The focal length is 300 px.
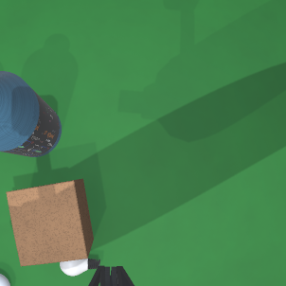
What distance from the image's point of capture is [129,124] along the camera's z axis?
35.5 cm

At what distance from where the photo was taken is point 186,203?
0.353 meters

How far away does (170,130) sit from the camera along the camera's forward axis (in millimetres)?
360

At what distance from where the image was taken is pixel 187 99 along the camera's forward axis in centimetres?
36.6

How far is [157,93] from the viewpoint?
36.3cm

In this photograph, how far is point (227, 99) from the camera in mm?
371

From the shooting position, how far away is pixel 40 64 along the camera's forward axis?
1.157 feet

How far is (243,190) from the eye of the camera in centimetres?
36.2

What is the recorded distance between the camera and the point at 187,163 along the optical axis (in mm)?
358
